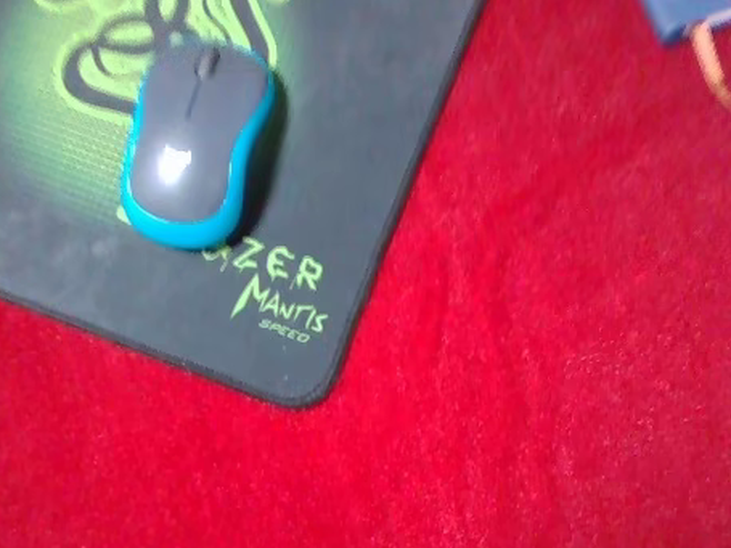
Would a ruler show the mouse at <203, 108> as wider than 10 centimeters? no
